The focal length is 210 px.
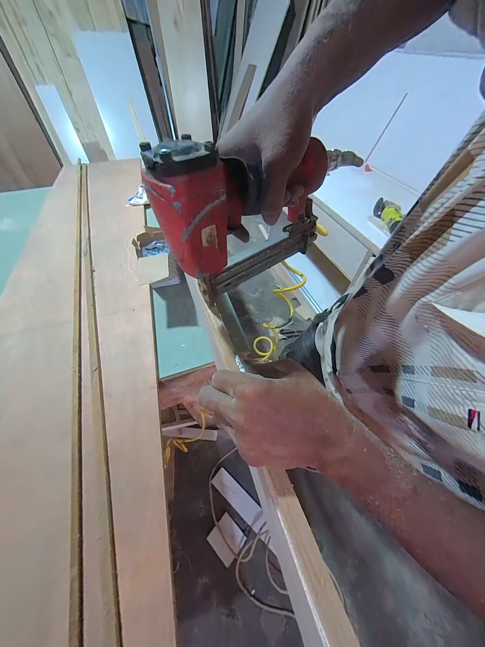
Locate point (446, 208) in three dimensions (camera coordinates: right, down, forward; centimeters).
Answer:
(16.5, -9.2, 17.3)

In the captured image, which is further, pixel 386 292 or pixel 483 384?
pixel 386 292

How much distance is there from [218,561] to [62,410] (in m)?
0.959

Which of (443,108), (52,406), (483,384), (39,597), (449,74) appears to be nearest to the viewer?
(483,384)

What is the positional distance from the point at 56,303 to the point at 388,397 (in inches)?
34.15

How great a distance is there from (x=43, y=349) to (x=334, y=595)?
0.749 metres

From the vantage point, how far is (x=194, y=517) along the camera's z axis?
100.7cm

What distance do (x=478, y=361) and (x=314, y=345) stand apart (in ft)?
1.598

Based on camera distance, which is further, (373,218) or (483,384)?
(373,218)

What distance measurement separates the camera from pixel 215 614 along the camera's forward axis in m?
0.916

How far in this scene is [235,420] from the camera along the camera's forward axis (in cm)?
16.7

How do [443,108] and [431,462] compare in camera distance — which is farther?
[443,108]

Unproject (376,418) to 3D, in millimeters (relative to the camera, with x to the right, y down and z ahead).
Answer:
(198, 141, 318)

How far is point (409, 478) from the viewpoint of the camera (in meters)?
0.170

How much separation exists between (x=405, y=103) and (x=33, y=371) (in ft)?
7.443

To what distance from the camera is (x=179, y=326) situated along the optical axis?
621 mm

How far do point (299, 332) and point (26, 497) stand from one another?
1481mm

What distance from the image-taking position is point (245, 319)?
5.404 feet

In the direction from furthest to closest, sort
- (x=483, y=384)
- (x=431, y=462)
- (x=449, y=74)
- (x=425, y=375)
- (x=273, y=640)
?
1. (x=449, y=74)
2. (x=273, y=640)
3. (x=431, y=462)
4. (x=425, y=375)
5. (x=483, y=384)

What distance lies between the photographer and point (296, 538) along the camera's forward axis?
0.165 meters

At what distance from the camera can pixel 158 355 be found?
564mm

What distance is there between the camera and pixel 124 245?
2.639ft

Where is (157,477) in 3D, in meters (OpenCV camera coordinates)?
(-0.161, 0.293, 0.407)
